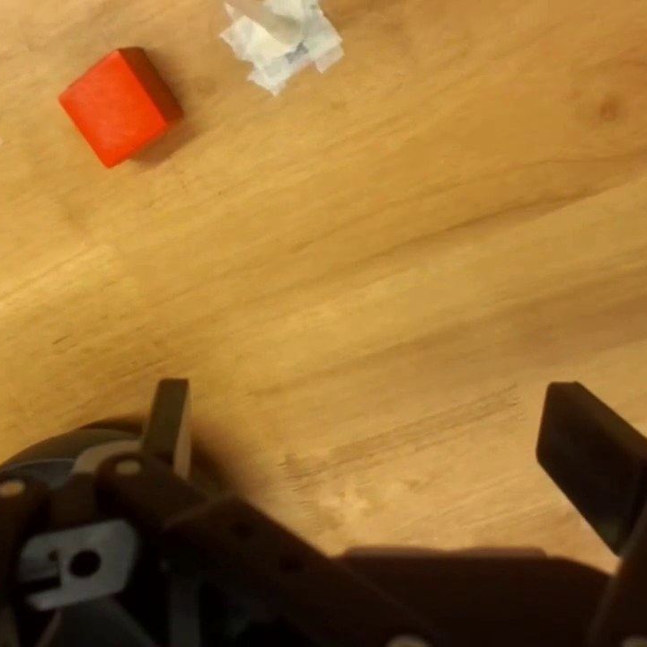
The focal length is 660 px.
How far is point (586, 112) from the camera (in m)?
0.28
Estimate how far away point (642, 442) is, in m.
0.13
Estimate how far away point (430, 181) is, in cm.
30.1
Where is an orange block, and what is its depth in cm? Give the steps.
Pixel: (118, 101)
Edges: (81, 132), (159, 77)
Span in pixels = sqrt((159 - 81)**2 + (132 - 77)**2) = 95 px
Actual span ~ 4.2 cm
Depth = focal length * actual span / span in pixels = 660 * 4.2 / 95 = 29.2 cm
